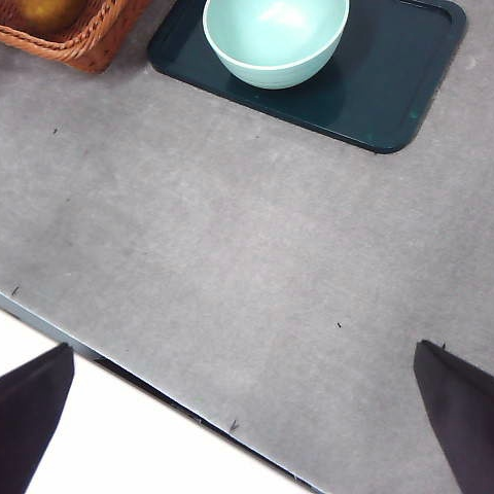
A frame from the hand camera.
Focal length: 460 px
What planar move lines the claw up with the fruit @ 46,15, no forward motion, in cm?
left by 18.8 cm, then up by 11.6 cm
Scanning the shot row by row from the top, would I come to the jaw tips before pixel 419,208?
no
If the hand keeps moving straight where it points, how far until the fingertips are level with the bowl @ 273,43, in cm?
37.0 cm
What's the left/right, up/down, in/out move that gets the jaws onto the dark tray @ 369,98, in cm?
right by 11.0 cm, then up by 4.5 cm, then forward by 32.1 cm
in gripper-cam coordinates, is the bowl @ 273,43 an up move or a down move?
up
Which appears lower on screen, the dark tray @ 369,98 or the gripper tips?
the gripper tips
